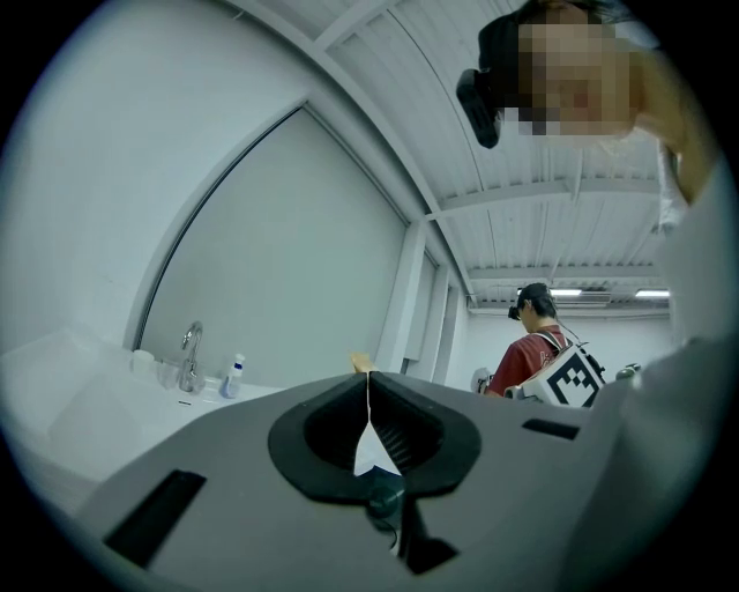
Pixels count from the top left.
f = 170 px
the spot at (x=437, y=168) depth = 140.1 cm.
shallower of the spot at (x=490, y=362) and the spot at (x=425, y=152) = The spot at (x=425, y=152).
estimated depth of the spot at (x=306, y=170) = 90.9 cm.
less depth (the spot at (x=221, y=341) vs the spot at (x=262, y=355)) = The spot at (x=221, y=341).
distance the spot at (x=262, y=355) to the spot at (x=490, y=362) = 421.4 cm.
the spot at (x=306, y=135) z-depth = 87.8 cm.
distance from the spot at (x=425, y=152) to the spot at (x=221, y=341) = 199.6 cm.
